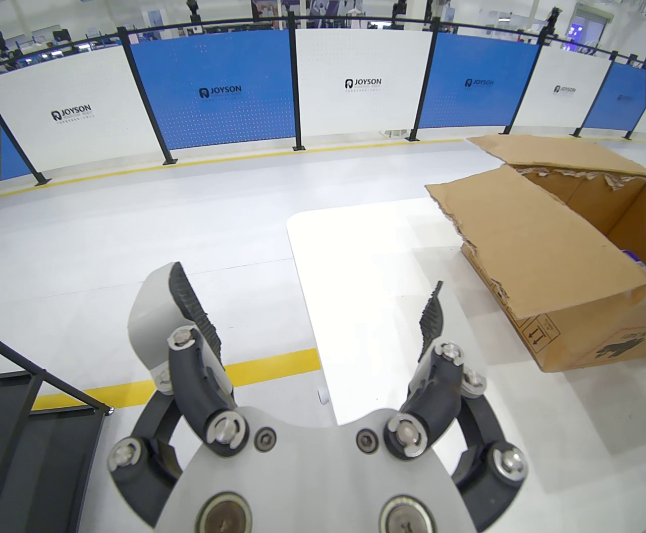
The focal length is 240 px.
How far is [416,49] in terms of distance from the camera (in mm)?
2294

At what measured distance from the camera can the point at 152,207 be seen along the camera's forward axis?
188.1 centimetres

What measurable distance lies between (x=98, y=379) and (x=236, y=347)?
0.578m

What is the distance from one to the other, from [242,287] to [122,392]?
66.3 cm

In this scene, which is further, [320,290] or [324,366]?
[320,290]

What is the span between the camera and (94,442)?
0.749 meters

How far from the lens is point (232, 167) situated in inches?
95.04

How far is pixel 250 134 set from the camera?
256.6 centimetres

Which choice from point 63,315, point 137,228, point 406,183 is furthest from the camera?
point 406,183

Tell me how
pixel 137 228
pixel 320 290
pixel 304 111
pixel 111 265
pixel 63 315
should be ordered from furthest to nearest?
pixel 304 111
pixel 137 228
pixel 111 265
pixel 63 315
pixel 320 290

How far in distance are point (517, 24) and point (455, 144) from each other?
1.422m

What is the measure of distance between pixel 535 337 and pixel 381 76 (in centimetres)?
303.2

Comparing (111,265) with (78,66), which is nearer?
(111,265)

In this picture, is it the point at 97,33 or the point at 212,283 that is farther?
the point at 97,33

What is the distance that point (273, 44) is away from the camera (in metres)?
2.081

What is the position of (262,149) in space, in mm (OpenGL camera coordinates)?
(-574, 1393, -2715)

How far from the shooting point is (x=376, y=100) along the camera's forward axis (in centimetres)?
257.4

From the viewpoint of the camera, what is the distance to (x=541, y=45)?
2.384 metres

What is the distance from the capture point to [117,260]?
144.7cm

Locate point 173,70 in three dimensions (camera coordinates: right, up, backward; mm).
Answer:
(-1260, 1817, -2046)

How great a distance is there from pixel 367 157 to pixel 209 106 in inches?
66.03

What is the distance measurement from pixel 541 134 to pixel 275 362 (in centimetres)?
449.1

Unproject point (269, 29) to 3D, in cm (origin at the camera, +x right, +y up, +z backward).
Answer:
(-39.2, 219.0, -204.3)
